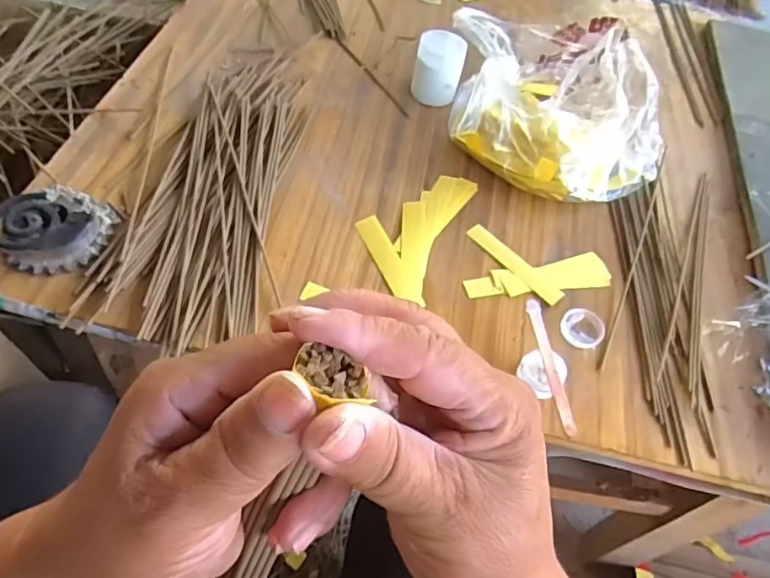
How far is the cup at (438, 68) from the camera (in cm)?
66.3
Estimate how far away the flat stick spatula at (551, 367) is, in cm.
46.0
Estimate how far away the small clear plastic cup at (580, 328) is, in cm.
50.8
